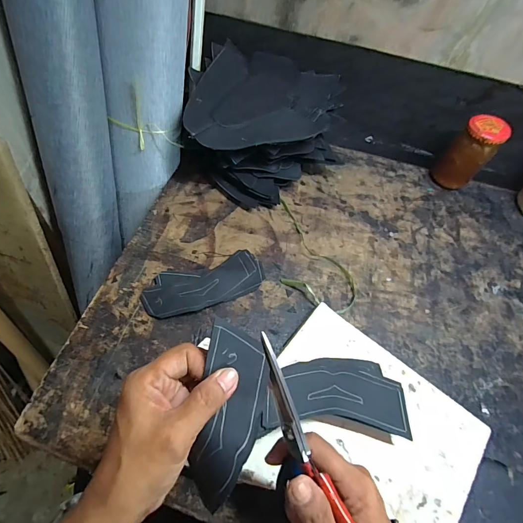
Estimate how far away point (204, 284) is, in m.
0.447
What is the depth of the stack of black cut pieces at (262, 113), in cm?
55.5
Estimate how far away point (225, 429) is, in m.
0.224
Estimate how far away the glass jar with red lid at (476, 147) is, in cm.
55.3
